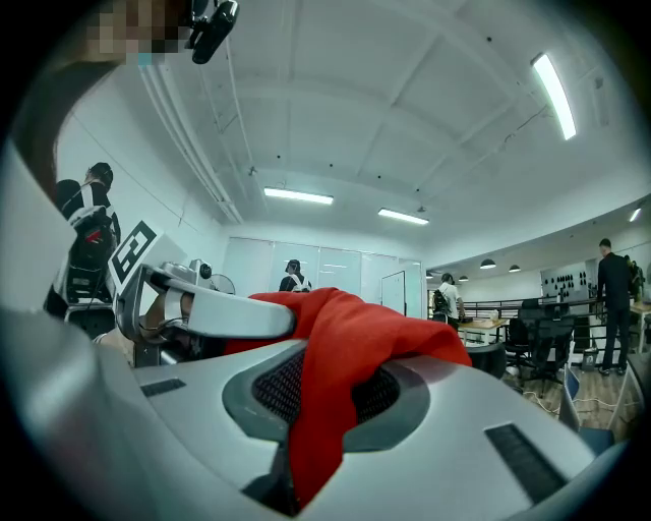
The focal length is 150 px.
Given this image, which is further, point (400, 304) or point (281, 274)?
point (281, 274)

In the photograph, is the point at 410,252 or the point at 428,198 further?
the point at 410,252

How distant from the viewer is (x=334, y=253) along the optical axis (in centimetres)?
406.6

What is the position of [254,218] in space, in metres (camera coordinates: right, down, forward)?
(-1.939, -1.132, 3.820)

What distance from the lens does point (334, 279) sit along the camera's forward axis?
392.6 centimetres

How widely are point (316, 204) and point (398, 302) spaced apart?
10.480 ft

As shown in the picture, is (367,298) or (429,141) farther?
(367,298)

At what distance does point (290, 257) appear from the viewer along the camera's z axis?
381.3 cm

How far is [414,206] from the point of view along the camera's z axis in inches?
147.83

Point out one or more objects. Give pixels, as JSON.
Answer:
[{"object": "cloth", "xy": [336, 378]}]

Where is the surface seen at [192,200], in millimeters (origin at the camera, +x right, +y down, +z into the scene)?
(-2617, -1160, 2316)

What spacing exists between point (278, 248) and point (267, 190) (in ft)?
5.12

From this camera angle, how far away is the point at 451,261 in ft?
11.92

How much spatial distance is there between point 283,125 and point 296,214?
7.303 feet

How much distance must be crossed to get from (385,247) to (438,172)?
2459mm

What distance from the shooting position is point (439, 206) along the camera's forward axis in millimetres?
3690

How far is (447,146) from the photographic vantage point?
203.5 centimetres

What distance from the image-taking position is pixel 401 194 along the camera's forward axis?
342.3 centimetres
